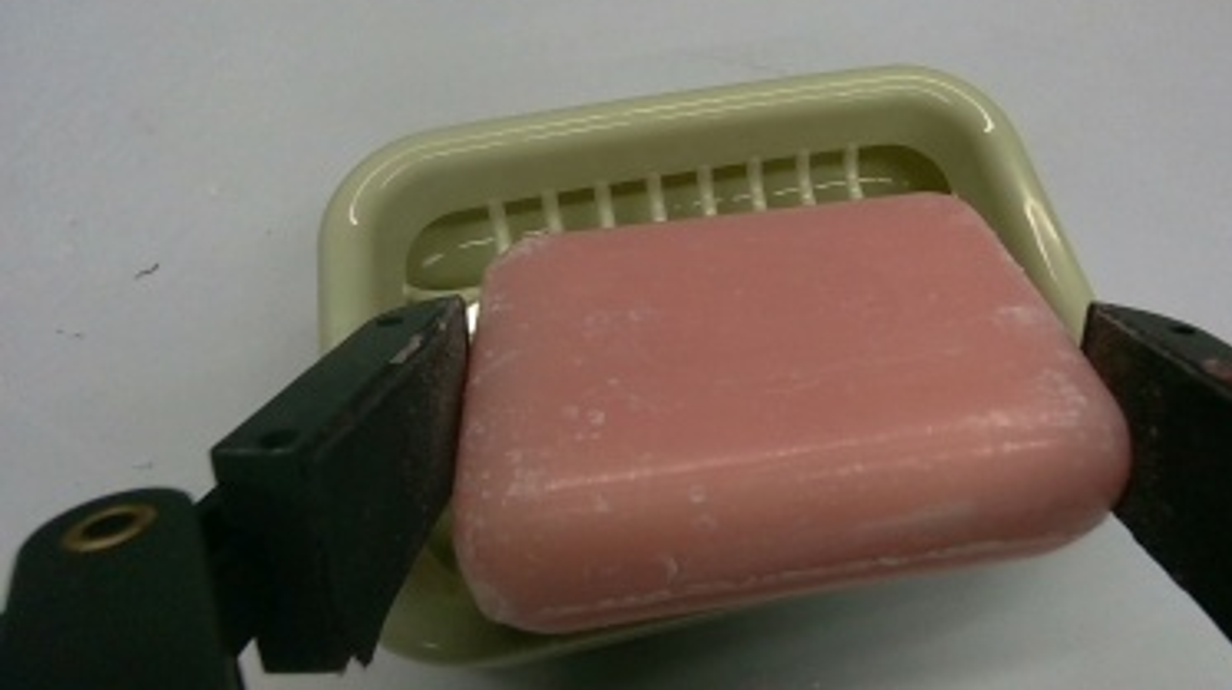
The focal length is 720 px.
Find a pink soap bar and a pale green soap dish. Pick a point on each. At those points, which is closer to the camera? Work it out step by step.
Pink soap bar: at (791, 404), depth ≈ 7.1 cm
Pale green soap dish: at (873, 133), depth ≈ 13.7 cm
Comparison: 7.1 < 13.7
Closer to the camera: pink soap bar
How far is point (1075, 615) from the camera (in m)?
0.127
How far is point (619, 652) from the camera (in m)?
0.121
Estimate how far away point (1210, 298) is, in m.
0.155
